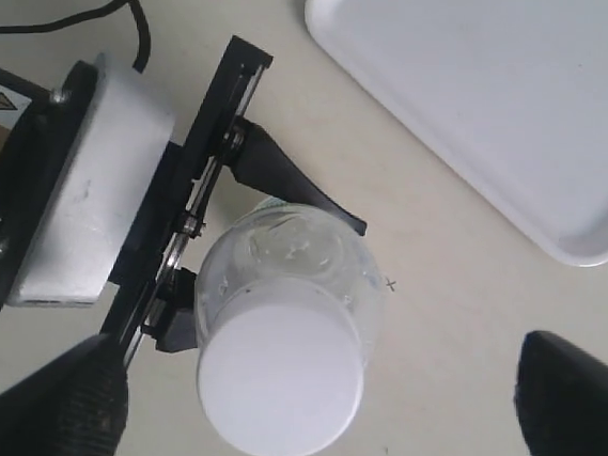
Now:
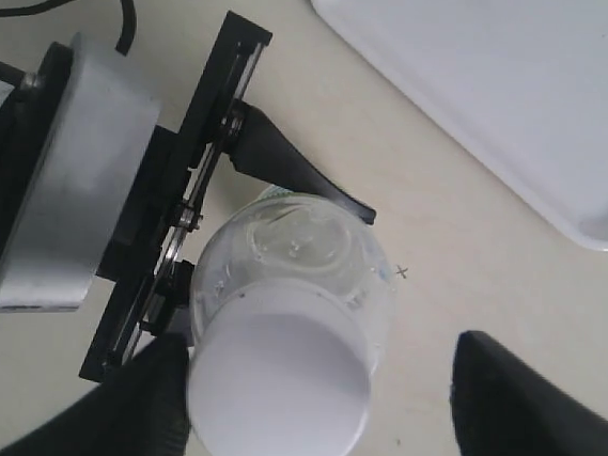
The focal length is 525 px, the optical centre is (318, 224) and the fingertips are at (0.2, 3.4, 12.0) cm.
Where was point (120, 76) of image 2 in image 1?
[141, 93]
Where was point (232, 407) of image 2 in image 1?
[237, 389]
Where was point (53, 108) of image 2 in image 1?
[79, 120]
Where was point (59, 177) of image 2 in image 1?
[82, 183]
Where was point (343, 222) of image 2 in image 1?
[337, 230]
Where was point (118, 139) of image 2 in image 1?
[136, 149]
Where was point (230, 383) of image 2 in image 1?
[235, 368]
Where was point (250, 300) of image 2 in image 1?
[254, 295]
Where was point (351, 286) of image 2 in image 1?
[343, 292]
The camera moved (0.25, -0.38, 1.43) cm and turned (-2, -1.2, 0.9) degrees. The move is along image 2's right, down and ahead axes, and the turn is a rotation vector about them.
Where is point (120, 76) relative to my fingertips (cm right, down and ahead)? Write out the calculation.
Same point in image 1: (141, 93)
Lens distortion: small
Without the rotation = (141, 93) rotated by (2, 1.2, -0.9) degrees = (149, 77)
Parallax in x = 149 - 120 = 29 px
Pixels from centre = 149 - 318 = -169 px
Depth = (focal length * move right - pixels from centre * move ahead) / parallax = (525 * 0.25 - (-169) * 1.43) / 29 = (131.25 - (-241.67)) / 29 = 372.92 / 29 = 12.9 cm
Right of the camera = (x - centre x) * depth / focal length = (120 - 318) * 12.9 / 525 = -4.9 cm
Down from the camera = (y - centre y) * depth / focal length = (76 - 224) * 12.9 / 525 = -3.6 cm
From the fingertips = (right, down, depth) - fingertips = (-4.9, -3.6, 12.9) - (0.2, 3.4, 12.0) = (-5.1, -7.0, 0.9) cm
Is that point where the fingertips would close? no
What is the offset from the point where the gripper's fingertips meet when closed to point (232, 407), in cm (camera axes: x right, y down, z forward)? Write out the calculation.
Same point in image 1: (237, 389)
Lens distortion: small
Without the rotation = (237, 389) rotated by (2, 1.2, -0.9) degrees = (251, 370)
Parallax in y = 370 - 407 = -37 px
Pixels from centre = 370 - 224 = 146 px
Depth = (focal length * move down - pixels from centre * move ahead) / parallax = (525 * (-0.38) - 146 * 1.43) / (-37) = (-199.5 - 208.78) / (-37) = -408.28 / (-37) = 11.0 cm
Right of the camera = (x - centre x) * depth / focal length = (232 - 318) * 11.0 / 525 = -1.8 cm
Down from the camera = (y - centre y) * depth / focal length = (407 - 224) * 11.0 / 525 = 3.8 cm
From the fingertips = (right, down, depth) - fingertips = (-1.8, 3.8, 11.0) - (0.2, 3.4, 12.0) = (-2.0, 0.4, -1.0) cm
Is that point where the fingertips would close? yes
